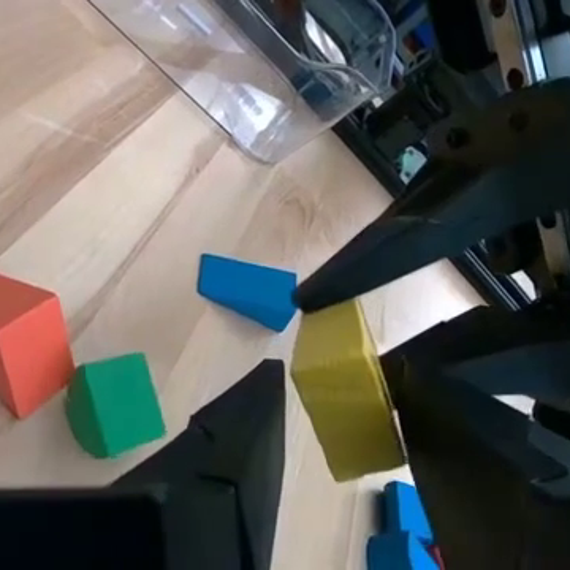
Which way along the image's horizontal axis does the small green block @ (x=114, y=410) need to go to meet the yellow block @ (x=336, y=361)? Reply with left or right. right
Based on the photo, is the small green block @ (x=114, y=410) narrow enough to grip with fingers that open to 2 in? yes
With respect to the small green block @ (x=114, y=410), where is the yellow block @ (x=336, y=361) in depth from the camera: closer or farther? closer
